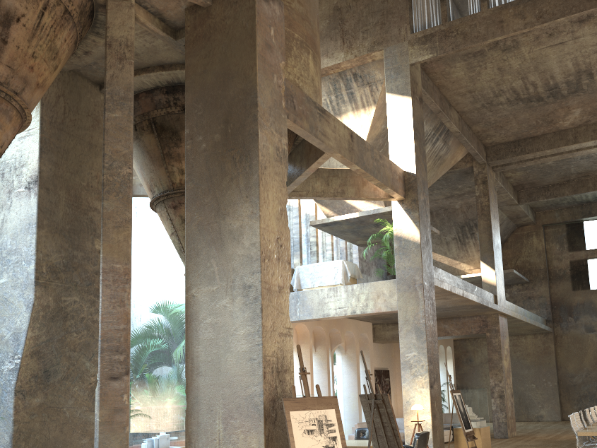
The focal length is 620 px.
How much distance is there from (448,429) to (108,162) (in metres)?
14.3

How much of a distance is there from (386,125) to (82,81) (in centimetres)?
865

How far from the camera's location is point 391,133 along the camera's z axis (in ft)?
46.6

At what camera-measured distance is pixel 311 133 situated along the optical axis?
10263mm

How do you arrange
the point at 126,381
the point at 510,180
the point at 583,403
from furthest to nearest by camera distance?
the point at 583,403 → the point at 510,180 → the point at 126,381

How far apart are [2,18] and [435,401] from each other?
1010cm

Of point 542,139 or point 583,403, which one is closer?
point 542,139

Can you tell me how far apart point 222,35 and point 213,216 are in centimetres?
224

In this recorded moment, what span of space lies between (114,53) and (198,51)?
3.23ft

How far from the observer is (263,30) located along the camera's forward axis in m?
7.71

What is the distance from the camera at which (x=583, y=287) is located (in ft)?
87.5

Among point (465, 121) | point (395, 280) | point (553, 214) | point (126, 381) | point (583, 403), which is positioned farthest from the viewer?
point (553, 214)

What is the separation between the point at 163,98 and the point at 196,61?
221 centimetres

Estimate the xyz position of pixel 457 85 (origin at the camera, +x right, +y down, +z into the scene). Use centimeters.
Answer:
(415, -359, 1652)

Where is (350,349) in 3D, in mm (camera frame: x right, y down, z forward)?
(1638, 3979, 19404)

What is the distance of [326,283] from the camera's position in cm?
1542

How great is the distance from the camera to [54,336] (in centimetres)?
867

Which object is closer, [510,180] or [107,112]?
[107,112]

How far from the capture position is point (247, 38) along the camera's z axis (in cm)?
762

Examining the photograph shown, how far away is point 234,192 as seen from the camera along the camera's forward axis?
724cm

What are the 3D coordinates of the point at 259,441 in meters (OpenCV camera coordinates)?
(-0.41, 2.28, 6.34)

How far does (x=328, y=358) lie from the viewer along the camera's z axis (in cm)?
1770

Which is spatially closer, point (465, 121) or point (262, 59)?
point (262, 59)
